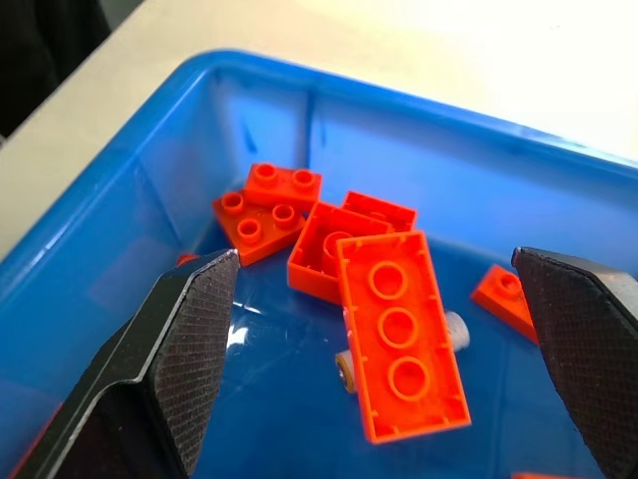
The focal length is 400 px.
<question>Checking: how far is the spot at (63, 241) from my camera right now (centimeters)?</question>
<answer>11.1 centimeters.</answer>
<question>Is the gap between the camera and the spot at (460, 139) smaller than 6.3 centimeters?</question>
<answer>No</answer>
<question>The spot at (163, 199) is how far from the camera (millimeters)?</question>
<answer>Somewhere near 149 millimeters.</answer>
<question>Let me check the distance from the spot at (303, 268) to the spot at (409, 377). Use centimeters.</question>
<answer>~5.3 centimeters</answer>
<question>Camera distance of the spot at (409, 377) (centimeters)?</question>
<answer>The camera is 12.2 centimeters from the spot at (409, 377).</answer>
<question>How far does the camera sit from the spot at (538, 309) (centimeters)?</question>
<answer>Roughly 8.8 centimeters from the viewpoint.</answer>
